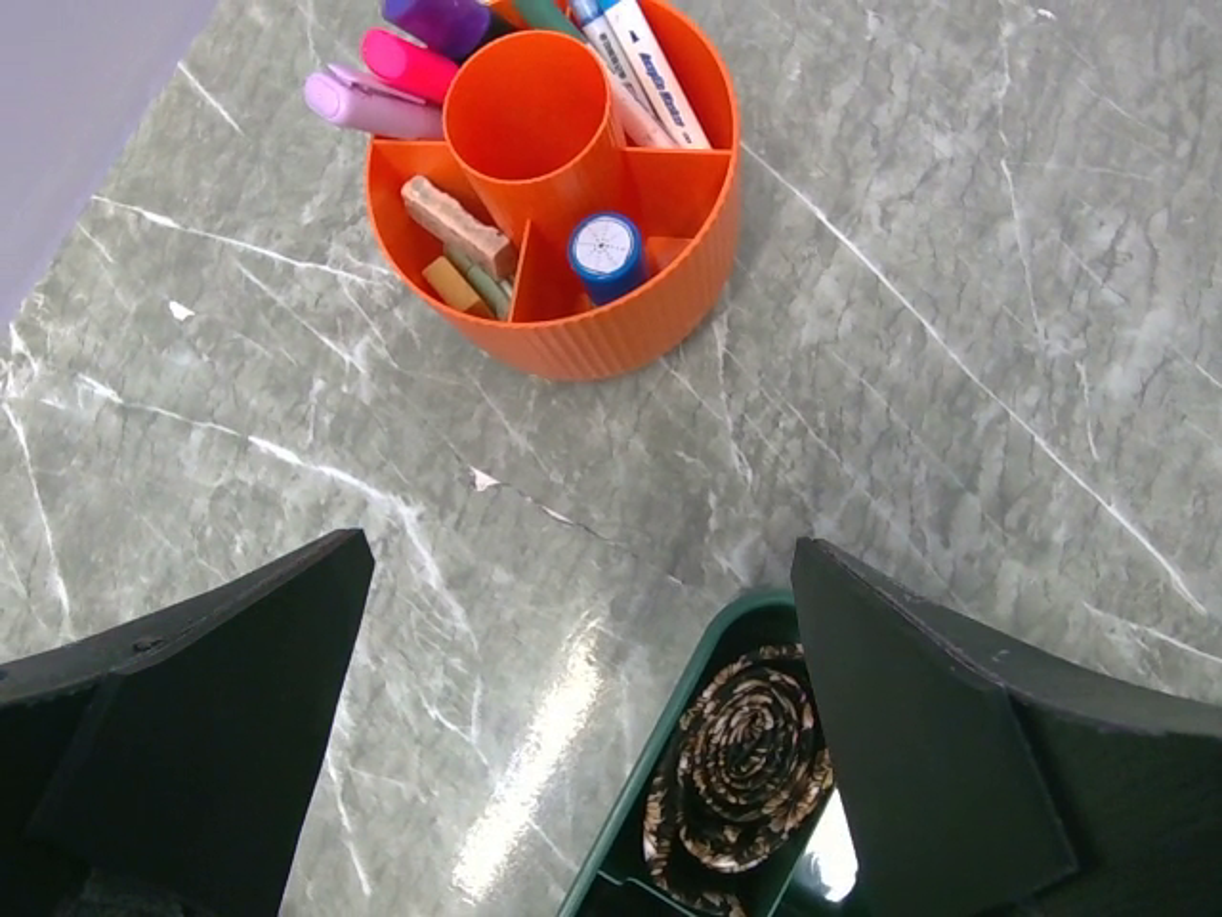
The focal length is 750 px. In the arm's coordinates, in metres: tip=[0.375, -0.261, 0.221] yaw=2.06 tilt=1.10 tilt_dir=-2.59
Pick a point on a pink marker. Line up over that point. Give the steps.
Pink marker: pixel (346, 96)
Spot straight below the gripper: (655, 593)
Error right in the image ≈ -0.100 m
Error up in the image ≈ 0.168 m
Image right, in the arm's axes = (cos(yaw), sin(yaw)) = (cos(2.06), sin(2.06)) = (-0.470, 0.883)
Image up, in the arm's axes = (-sin(yaw), cos(yaw)) = (-0.883, -0.470)
Move = error right × image right + error up × image up = -0.100 × (-0.470, 0.883) + 0.168 × (-0.883, -0.470) = (-0.101, -0.167) m
Goal = tip + move = (0.375, -0.261) + (-0.101, -0.167) = (0.274, -0.428) m
Length of the move = √((-0.101)² + (-0.167)²) = 0.195 m
Lined up already (within 0.02 m)? 0.195 ≥ 0.02, so no
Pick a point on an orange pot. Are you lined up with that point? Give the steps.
Orange pot: pixel (531, 153)
Spot straight below the gripper: (655, 593)
Error right in the image ≈ -0.044 m
Error up in the image ≈ 0.174 m
Image right, in the arm's axes = (cos(yaw), sin(yaw)) = (cos(2.06), sin(2.06)) = (-0.470, 0.883)
Image up, in the arm's axes = (-sin(yaw), cos(yaw)) = (-0.883, -0.470)
Move = error right × image right + error up × image up = -0.044 × (-0.470, 0.883) + 0.174 × (-0.883, -0.470) = (-0.133, -0.121) m
Goal = tip + move = (0.375, -0.261) + (-0.133, -0.121) = (0.242, -0.382) m
Length of the move = √((-0.133)² + (-0.121)²) = 0.180 m
Lined up (within 0.02 m)? 0.180 ≥ 0.02, so no
